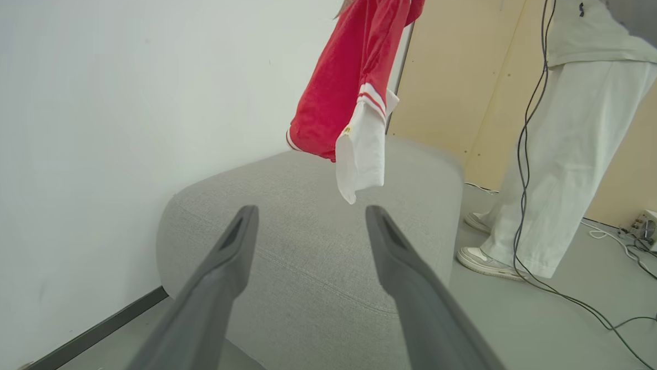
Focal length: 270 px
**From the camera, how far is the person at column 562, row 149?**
roughly 831 millimetres

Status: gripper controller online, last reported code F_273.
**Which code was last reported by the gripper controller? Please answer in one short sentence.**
The last reported code was F_273.

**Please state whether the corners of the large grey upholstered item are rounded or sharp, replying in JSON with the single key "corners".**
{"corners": "rounded"}

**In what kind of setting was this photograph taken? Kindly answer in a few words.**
An indoor room

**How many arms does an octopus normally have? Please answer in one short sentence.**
An octopus normally has eight arms.

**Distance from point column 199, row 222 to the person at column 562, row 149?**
roughly 1032 millimetres

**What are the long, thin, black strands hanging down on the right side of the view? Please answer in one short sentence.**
They are cables.

